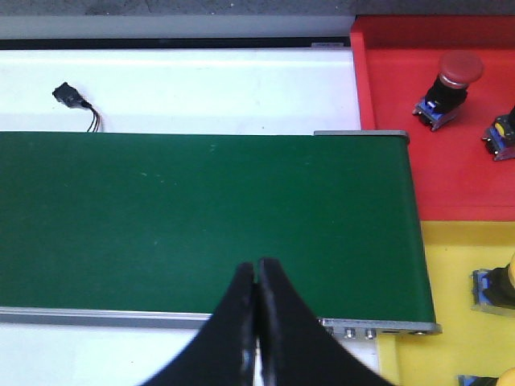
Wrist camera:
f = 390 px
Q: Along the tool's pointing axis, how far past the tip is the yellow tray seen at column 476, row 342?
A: 14.5 centimeters
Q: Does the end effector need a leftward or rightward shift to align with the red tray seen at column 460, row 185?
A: right
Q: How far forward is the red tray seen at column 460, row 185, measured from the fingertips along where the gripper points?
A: 24.9 centimeters
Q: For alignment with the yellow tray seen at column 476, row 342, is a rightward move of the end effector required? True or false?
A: true
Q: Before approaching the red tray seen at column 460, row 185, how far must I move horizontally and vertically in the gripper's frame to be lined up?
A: right by 19.2 centimeters, down by 6.1 centimeters
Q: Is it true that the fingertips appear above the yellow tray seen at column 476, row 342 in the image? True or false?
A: true
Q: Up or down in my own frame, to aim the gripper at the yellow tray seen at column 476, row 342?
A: down
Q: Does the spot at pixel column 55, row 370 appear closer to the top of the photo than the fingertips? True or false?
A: false
